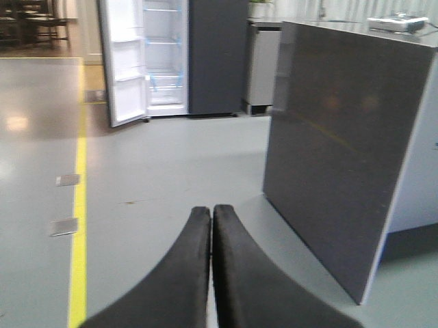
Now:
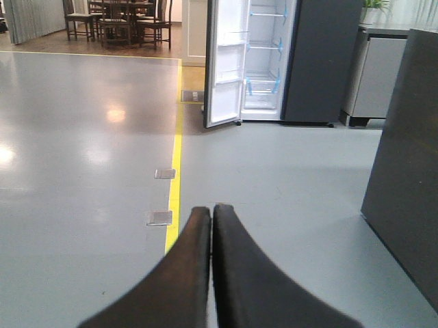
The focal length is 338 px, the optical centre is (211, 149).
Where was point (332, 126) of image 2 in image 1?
[236, 115]
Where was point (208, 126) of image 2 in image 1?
[113, 125]
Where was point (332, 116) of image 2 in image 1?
[234, 106]
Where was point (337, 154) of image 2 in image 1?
[240, 141]
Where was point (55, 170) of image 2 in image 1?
out of view
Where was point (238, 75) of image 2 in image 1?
[139, 71]
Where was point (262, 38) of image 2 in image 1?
[160, 34]
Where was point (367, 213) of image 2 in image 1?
[267, 192]
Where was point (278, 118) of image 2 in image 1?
[186, 112]
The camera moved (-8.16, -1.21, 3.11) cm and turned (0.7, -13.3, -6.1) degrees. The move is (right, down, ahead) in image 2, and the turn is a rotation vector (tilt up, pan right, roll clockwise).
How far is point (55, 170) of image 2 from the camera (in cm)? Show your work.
In image 1: out of view, so can't triangulate
Depth ≈ 201.7 cm
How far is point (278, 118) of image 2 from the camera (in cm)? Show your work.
In image 1: (186, 112)
Lens distortion: small
Without the rotation = (186, 112) rotated by (-0.7, 13.3, 6.1) degrees = (269, 118)
Disparity in x = 269 - 278 = -9 px, too small to triangulate
Depth ≈ 291.9 cm
